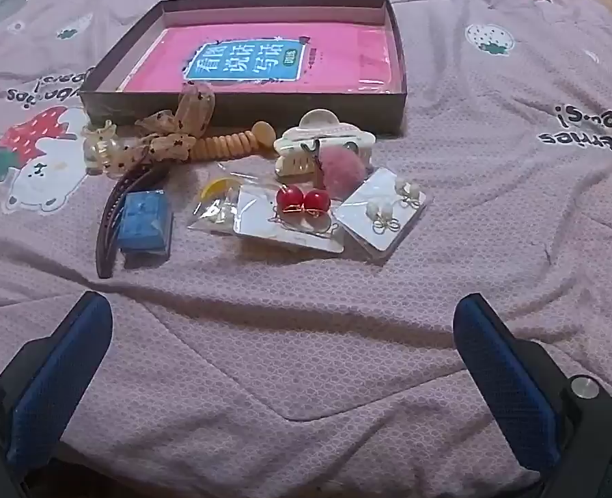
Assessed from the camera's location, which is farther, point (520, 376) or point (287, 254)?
point (287, 254)

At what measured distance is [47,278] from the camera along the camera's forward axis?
25.6cm

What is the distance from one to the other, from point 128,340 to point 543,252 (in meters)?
0.270

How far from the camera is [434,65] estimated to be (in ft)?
1.280

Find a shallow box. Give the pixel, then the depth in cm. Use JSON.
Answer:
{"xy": [246, 108], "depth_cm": 33.4}

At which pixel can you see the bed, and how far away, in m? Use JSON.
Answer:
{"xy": [424, 313], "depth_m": 0.234}

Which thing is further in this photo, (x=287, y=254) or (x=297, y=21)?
(x=297, y=21)

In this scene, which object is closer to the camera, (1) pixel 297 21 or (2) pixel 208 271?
(2) pixel 208 271

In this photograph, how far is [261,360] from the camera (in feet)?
0.750

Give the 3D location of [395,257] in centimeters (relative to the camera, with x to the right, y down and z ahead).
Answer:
(5.6, 0.6, 26.1)

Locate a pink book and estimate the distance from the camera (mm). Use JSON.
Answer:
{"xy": [246, 59], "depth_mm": 414}

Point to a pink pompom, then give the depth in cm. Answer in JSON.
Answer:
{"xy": [343, 169], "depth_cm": 27.8}

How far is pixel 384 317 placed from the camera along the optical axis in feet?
0.746

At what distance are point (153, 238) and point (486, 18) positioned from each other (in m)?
0.479

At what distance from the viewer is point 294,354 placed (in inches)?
8.99

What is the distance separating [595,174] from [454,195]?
13.5 centimetres

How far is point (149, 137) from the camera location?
1.048ft

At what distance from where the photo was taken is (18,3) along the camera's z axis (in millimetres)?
1184

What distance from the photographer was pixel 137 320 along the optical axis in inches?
9.58

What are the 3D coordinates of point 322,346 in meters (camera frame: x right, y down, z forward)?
(0.009, 0.054, 0.228)

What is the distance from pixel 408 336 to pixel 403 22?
400 mm
